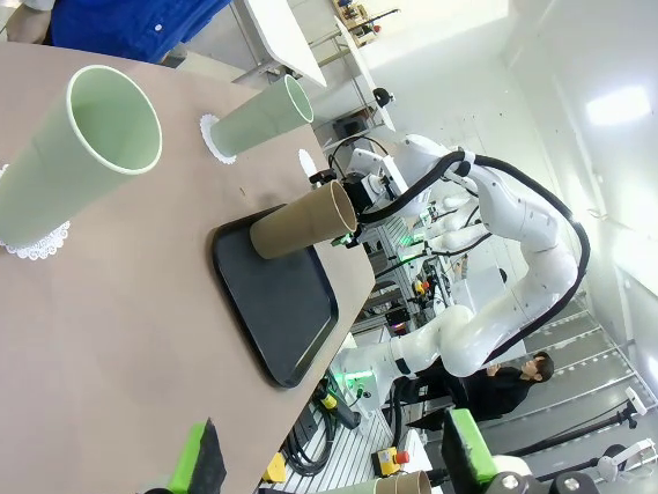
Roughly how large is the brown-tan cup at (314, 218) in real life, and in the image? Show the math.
Actual size ≈ 16.8 cm
Edges: (253, 245), (351, 203)
Size in the image = √((351 - 253)² + (245 - 203)²) = 107 px
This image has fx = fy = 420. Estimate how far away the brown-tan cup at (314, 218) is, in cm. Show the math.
Distance from the camera = focal length · actual size / size in the image = 420 · 16.8 / 107 = 65.9 cm
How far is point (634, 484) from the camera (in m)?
2.447
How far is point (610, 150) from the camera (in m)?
3.164
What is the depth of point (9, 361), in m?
0.249
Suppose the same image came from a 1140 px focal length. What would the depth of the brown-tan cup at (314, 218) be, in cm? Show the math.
Distance from the camera = focal length · actual size / size in the image = 1140 · 16.8 / 107 = 179.0 cm
